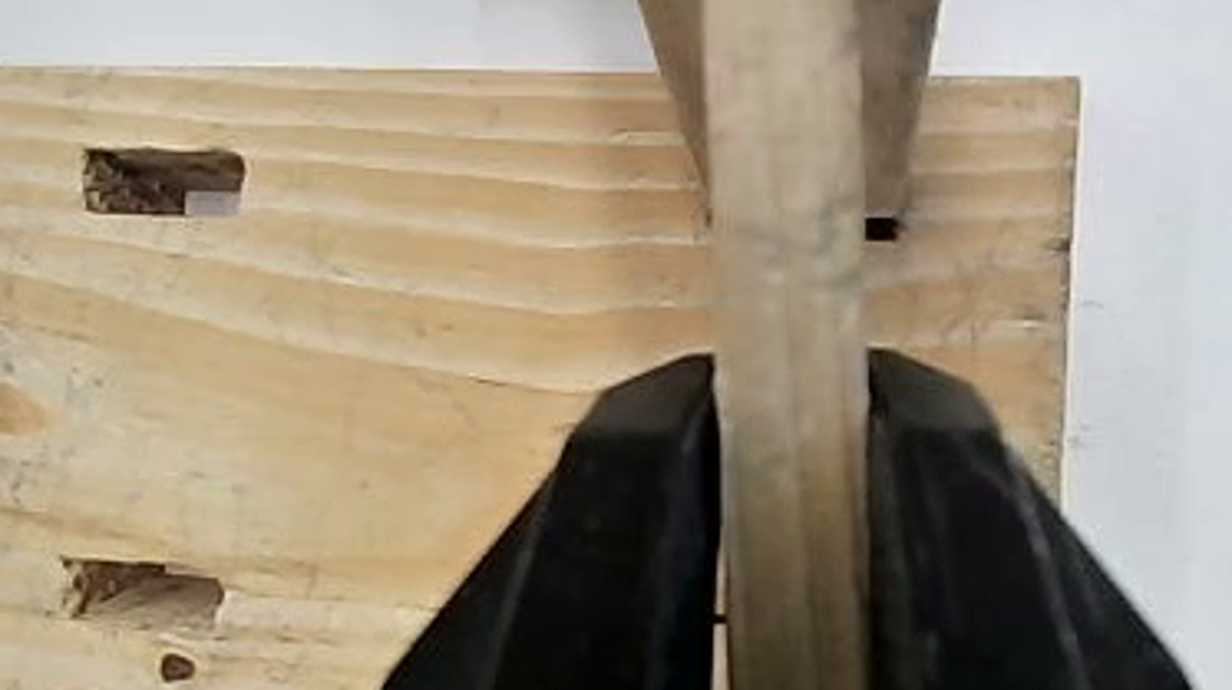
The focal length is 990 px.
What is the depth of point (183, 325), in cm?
16.9
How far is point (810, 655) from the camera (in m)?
0.078
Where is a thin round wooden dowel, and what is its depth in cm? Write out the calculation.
Position in the image: (781, 41)
Edge pixels: (711, 286), (860, 279)
Size in the image = √((860 - 711)² + (286 - 279)²) = 149 px
Real size ≈ 1.2 cm
Distance = focal length × real size / size in the image = 990 × 1.2 / 149 = 8.0 cm
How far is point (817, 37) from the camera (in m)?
0.075
